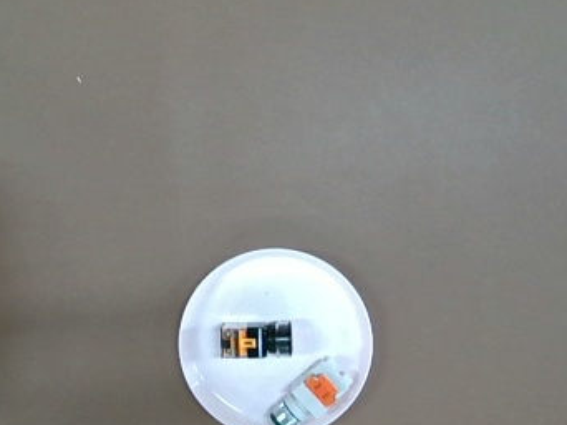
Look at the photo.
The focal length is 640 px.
<question>I'm wondering how far point <80, 424> is from point <332, 82>. [inches] Number only.</question>
<answer>16.3</answer>
<question>Distance of point <161, 415> from the lens (inches)? Number only.</question>
<answer>24.4</answer>
<question>Give the depth of point <332, 82> relative to the camera. [inches] Number only.</question>
<answer>24.1</answer>
<question>quick q: point <80, 424> under 50 in from the cam? Reply YES or NO.</question>
<answer>YES</answer>
<question>For this image, determine the depth of point <294, 52>. [inches] Number only.</question>
<answer>24.1</answer>
<question>Work out how far point <53, 266> is from the camera's viewpoint. [inches] Number only.</question>
<answer>24.4</answer>
<question>what is distance between point <370, 274> and point <53, 266>
[inches] Number only.</question>
<answer>12.1</answer>
<question>depth of point <387, 75>
[inches] Number only.</question>
<answer>24.1</answer>
